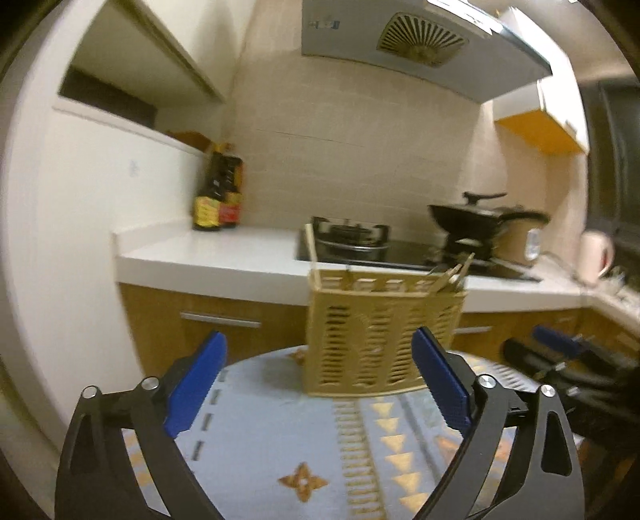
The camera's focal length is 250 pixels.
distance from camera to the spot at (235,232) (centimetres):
70.3
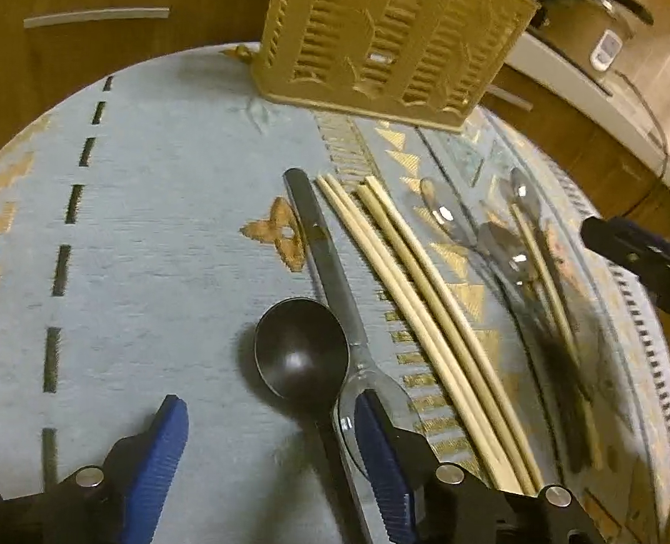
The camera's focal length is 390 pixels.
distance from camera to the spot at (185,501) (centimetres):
10.5
